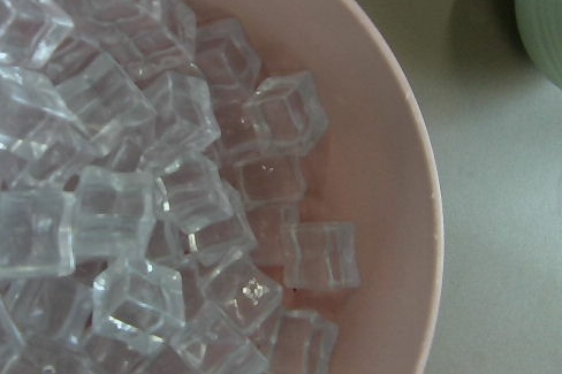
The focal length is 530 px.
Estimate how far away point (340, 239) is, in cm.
20.1
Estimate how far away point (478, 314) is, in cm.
31.8
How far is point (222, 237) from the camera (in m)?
0.197
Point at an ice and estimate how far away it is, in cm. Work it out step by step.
Location: (320, 262)
Endpoints: (285, 257), (355, 255)
Size in pixels = sqrt((355 - 285)^2 + (257 - 255)^2) = 70 px
True size ≈ 2.6 cm
Distance from the camera = focal length * true size / size in pixels = 530 * 2.6 / 70 = 19.7 cm
